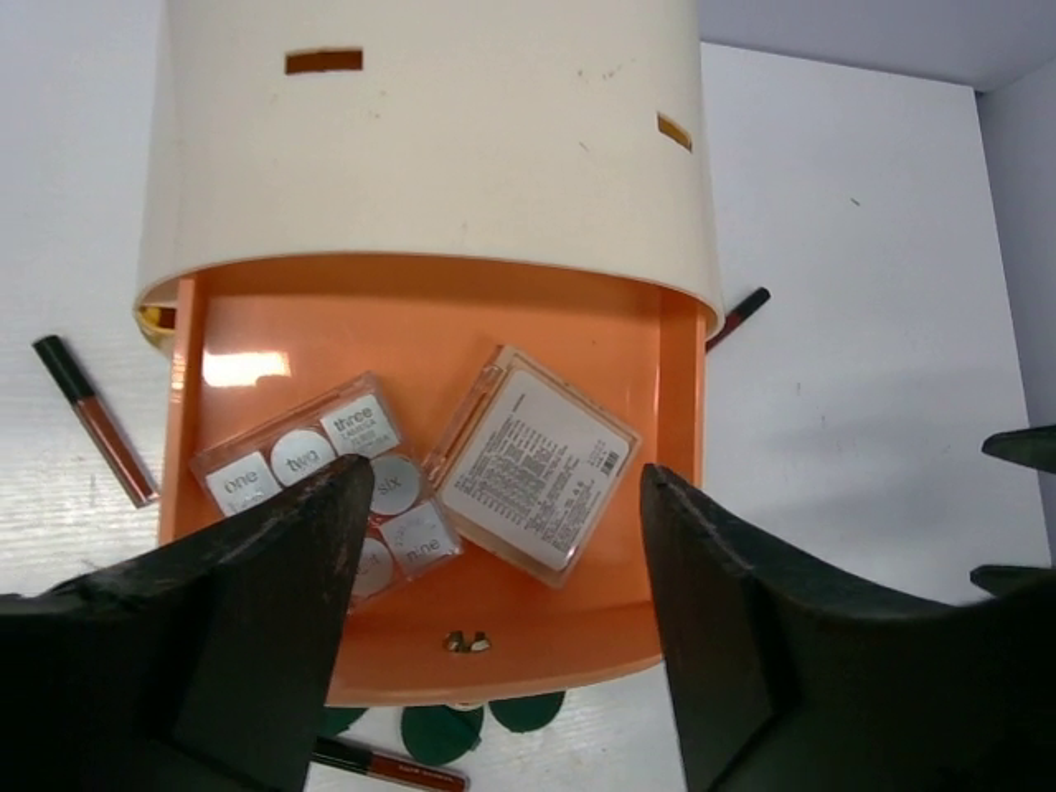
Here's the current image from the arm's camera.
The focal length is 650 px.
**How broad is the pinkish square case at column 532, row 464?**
6.8 cm

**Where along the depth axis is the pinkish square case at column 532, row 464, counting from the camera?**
24.7 cm

